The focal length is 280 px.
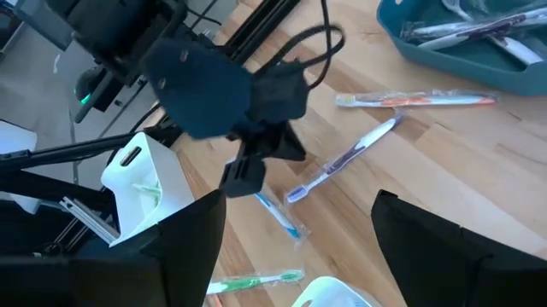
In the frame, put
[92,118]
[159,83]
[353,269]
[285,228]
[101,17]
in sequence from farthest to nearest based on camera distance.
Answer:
1. [92,118]
2. [285,228]
3. [353,269]
4. [101,17]
5. [159,83]

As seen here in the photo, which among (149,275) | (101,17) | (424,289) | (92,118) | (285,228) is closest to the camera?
(149,275)

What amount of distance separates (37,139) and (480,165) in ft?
15.659

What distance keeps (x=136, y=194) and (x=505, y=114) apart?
0.612 meters

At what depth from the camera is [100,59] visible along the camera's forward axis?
221 mm

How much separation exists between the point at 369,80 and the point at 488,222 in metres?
0.229

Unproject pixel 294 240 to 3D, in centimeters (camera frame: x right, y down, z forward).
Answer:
(2.7, 11.5, 37.1)

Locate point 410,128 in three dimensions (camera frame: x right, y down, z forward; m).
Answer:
(0.170, -0.034, 0.343)

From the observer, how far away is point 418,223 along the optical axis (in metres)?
0.077

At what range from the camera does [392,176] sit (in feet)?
1.093

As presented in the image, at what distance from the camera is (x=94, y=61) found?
2.770ft

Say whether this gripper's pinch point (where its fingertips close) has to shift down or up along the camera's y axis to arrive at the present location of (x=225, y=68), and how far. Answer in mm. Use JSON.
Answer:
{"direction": "up", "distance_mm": 77}

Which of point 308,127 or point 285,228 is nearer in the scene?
point 285,228

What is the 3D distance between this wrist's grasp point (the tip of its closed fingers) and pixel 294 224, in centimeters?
28.1

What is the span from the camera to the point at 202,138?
0.204m

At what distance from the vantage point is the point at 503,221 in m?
0.262

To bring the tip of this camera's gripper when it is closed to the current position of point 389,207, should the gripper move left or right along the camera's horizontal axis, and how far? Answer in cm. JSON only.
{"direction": "right", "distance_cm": 2.8}

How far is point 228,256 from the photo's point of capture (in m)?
0.418

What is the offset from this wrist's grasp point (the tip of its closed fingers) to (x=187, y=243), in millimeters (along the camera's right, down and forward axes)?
(-33, 4, -39)

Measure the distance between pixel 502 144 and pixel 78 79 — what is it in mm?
989

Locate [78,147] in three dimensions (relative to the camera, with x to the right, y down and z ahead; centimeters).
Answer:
(-36.7, -1.5, 51.6)

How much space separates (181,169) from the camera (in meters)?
0.552

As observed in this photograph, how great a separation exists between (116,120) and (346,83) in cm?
293.8

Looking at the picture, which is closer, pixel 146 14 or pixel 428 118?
pixel 146 14

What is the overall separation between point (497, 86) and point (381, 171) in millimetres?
151

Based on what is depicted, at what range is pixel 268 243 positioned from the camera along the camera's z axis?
39.0 cm

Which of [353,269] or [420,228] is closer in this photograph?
[420,228]
